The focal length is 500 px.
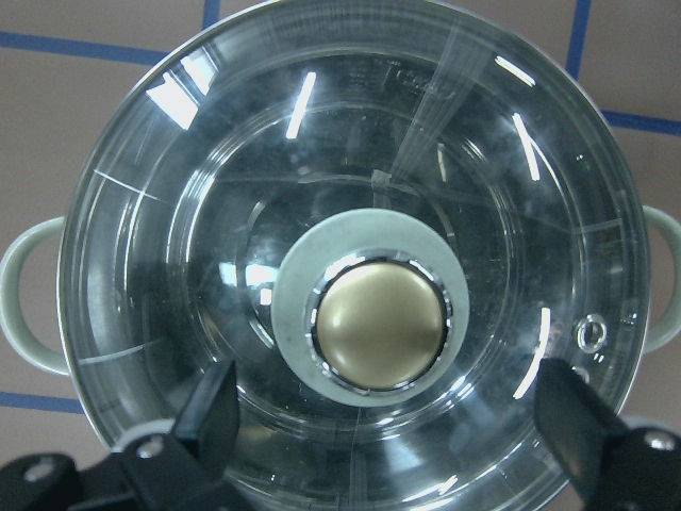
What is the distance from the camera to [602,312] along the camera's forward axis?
206 millimetres

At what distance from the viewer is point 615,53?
0.328m

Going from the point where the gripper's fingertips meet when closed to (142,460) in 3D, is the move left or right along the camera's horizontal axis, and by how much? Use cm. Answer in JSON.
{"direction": "left", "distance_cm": 5.1}

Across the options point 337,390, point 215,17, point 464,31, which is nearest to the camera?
point 337,390

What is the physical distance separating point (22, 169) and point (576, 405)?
0.348m

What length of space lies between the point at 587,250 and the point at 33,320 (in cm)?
33.9

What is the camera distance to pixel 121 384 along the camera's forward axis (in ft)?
0.673

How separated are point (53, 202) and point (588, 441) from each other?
1.103ft

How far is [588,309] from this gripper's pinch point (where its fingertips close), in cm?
10.3

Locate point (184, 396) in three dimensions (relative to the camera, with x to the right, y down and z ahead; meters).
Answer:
(-0.073, 0.063, 0.220)

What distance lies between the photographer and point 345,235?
164 millimetres

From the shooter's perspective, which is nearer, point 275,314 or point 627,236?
point 275,314

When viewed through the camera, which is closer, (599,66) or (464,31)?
(464,31)

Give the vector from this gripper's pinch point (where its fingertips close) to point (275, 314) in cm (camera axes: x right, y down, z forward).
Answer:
(-3.7, -1.8, 1.1)

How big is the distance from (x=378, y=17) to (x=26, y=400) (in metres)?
0.334

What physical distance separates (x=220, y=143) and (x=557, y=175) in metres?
0.139

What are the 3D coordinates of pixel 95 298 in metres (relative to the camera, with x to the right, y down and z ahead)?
(-0.102, 0.018, 0.200)

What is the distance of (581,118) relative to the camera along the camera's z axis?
7.51 inches

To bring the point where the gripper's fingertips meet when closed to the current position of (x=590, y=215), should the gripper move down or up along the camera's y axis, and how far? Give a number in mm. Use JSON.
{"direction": "up", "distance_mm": 54}

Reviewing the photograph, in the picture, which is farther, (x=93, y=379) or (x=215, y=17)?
(x=215, y=17)

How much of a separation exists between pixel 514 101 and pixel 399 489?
0.171m

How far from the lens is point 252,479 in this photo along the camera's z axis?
0.218 m

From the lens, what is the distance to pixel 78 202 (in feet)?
0.632

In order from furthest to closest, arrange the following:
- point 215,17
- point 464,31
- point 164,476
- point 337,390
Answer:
point 215,17
point 464,31
point 337,390
point 164,476

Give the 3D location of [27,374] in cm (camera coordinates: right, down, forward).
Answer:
(-21.8, 8.2, 33.6)

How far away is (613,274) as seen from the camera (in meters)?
0.204

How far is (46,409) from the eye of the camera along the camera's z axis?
338mm
